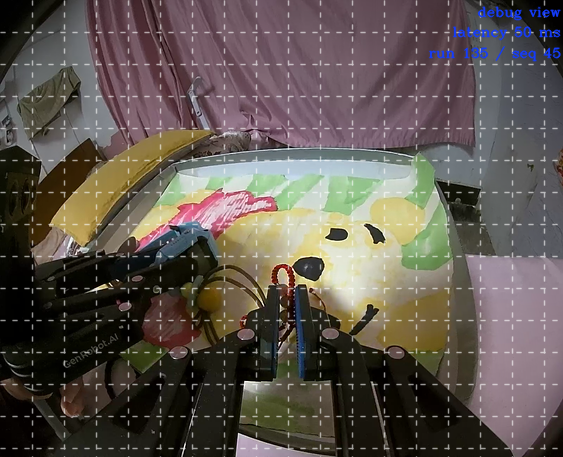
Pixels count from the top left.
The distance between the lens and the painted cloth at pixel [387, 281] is thirteen centimetres.
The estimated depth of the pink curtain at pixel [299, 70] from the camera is eighty-three centimetres.
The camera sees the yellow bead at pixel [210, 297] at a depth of fourteen centimetres.
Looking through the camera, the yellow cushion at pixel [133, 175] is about forty-seven centimetres away.
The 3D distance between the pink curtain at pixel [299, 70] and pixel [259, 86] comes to twenty-four centimetres.
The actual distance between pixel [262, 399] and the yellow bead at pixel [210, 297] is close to seven centimetres.
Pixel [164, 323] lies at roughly thirteen centimetres from the camera.
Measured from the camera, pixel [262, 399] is nine centimetres away.
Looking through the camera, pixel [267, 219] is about twenty centimetres away.
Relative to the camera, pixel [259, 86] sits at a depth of ninety-four centimetres.
